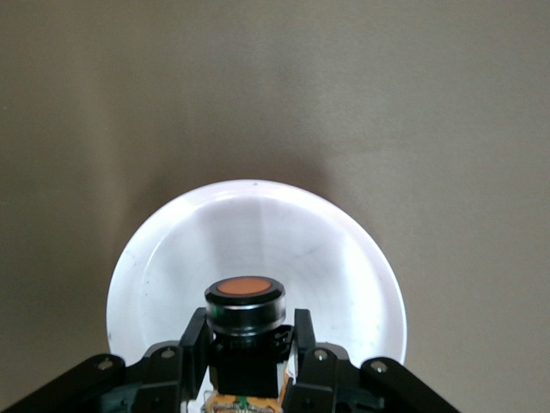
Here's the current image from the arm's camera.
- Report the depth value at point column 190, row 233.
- ~21.6 centimetres
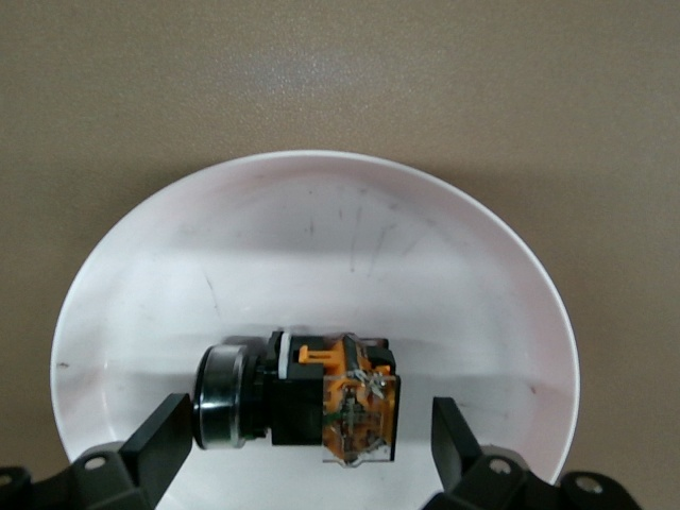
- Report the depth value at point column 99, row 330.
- ~15.0 centimetres
